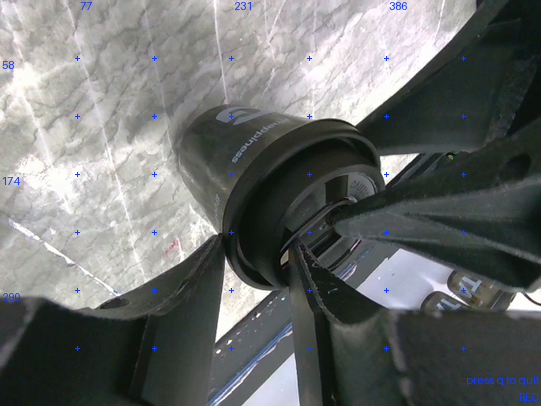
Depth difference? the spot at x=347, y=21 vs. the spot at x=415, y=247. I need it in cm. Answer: 9.9
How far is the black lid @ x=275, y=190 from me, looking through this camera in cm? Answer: 13.0
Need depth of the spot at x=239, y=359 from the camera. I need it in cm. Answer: 35.6
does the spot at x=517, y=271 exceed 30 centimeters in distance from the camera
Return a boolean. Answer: false
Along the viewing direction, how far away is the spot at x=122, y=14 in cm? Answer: 15.9
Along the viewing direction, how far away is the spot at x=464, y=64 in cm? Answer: 13.1
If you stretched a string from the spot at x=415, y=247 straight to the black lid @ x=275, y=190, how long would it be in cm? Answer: 6.6
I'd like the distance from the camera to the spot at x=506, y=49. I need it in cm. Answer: 12.3
